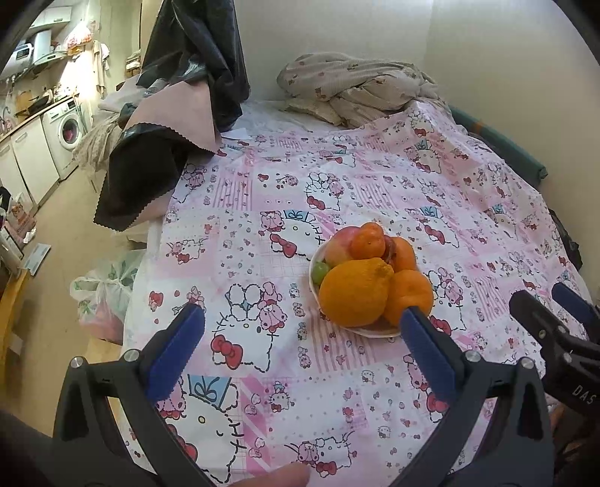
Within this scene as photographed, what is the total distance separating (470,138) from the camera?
2.382 ft

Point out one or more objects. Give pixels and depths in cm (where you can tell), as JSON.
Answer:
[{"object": "white plate", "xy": [374, 332], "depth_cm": 28.4}, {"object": "green grape", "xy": [320, 271]}, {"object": "plastic bag", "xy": [101, 292]}, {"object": "crumpled floral blanket", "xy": [356, 86], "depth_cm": 85.1}]

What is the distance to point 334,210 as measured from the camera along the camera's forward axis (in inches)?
19.72

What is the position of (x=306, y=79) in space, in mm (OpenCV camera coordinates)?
(24, -774, 917)

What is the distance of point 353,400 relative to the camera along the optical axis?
22.9 centimetres

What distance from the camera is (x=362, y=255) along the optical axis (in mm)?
293

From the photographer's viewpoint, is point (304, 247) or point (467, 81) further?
point (467, 81)

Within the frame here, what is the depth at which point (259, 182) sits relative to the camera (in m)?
0.521

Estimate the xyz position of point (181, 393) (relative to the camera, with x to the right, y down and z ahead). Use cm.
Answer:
(-13.9, 17.9, 19.7)

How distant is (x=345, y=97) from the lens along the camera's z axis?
88.5 cm

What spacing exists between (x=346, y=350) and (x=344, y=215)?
294 millimetres

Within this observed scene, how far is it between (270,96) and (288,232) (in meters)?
1.320

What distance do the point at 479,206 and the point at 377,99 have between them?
576 mm

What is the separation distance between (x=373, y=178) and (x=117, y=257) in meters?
0.828

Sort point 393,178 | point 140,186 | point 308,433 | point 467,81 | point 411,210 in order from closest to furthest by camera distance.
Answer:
point 308,433, point 140,186, point 411,210, point 393,178, point 467,81

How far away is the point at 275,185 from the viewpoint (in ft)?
1.712

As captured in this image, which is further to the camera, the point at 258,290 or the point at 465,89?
the point at 465,89

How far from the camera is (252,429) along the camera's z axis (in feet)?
0.615
